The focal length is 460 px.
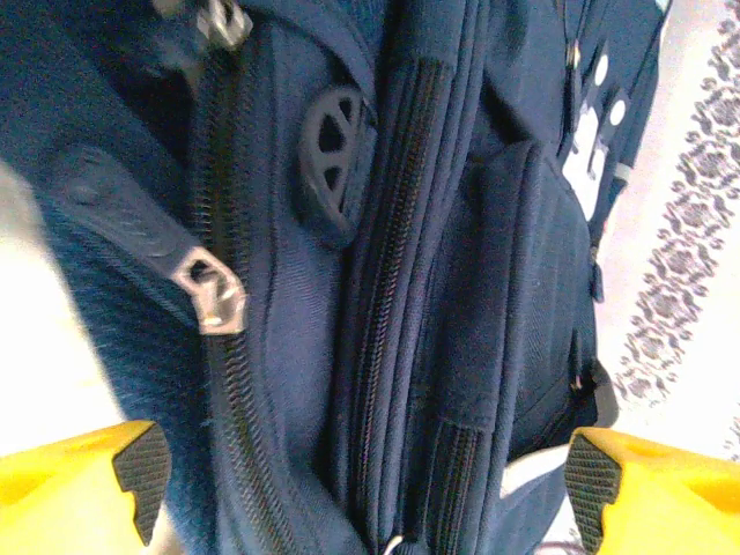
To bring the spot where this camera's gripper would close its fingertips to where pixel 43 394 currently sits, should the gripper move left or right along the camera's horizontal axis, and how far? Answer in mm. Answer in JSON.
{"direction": "left", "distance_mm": 95}

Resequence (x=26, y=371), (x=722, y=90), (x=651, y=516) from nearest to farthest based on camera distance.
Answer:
(x=651, y=516), (x=26, y=371), (x=722, y=90)

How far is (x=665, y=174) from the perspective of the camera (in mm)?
566

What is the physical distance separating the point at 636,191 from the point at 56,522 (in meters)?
0.678

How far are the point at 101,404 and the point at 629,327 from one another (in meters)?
0.651

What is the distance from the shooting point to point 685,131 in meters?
0.547

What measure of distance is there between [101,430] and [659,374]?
0.686 m

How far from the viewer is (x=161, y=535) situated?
175 millimetres

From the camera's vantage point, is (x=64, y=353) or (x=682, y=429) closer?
(x=64, y=353)

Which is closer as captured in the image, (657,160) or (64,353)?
(64,353)

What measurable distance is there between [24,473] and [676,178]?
67.8cm

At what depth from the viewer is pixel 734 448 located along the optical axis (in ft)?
1.818

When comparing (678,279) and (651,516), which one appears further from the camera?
(678,279)

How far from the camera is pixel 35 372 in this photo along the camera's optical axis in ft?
0.422

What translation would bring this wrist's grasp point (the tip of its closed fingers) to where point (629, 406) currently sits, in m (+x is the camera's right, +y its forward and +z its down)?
(0.372, 0.534, 0.140)

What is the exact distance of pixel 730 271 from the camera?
0.535 meters

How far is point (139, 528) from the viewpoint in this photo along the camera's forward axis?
84mm

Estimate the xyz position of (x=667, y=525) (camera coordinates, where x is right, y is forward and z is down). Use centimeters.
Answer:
(4.4, 6.5, 3.5)

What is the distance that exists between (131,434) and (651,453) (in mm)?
93

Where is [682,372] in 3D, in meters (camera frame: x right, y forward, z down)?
(0.414, 0.581, 0.118)

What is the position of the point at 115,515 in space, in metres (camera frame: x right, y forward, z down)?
(-0.042, 0.076, 0.040)

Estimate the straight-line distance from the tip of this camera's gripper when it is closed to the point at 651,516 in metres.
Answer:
0.050

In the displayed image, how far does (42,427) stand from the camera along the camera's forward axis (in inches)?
5.29

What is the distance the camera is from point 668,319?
0.584 metres

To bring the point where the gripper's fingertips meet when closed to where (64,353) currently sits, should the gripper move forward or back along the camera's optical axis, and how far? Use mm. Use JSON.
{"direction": "forward", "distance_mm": 39}

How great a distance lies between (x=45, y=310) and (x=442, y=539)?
12.9 centimetres

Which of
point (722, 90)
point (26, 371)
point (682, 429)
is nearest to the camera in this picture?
point (26, 371)
